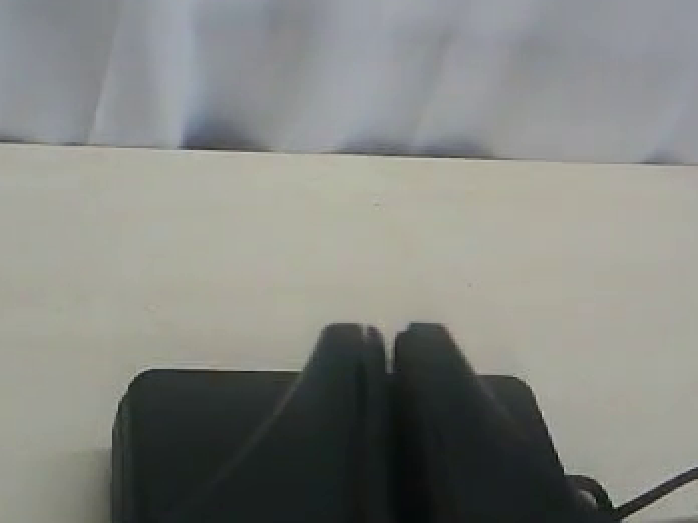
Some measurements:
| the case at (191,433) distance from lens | 450 mm |
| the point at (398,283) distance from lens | 661 mm |
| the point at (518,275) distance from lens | 705 mm |
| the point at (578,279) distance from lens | 721 mm |
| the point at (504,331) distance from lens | 654 mm |
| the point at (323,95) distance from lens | 712 mm |
